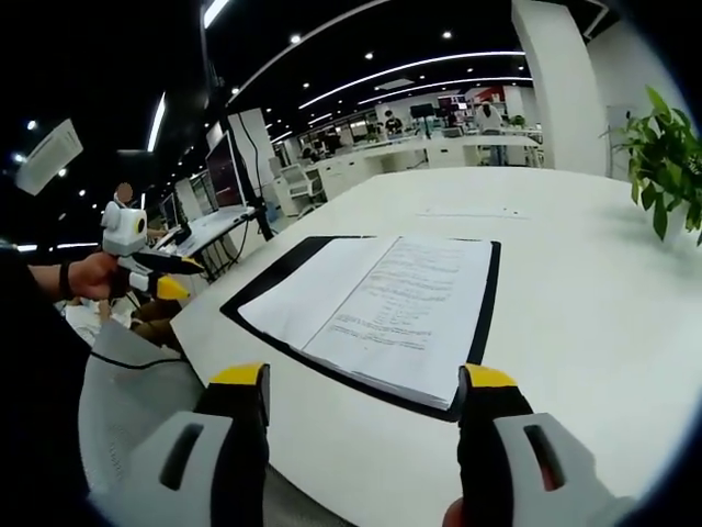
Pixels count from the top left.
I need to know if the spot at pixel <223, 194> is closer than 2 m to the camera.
Yes.

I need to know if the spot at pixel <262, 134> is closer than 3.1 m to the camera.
No.

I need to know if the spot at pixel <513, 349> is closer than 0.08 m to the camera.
No.

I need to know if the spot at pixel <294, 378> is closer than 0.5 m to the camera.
Yes.

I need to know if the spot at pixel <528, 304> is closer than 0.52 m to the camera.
Yes.

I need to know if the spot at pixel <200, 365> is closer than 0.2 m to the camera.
No.

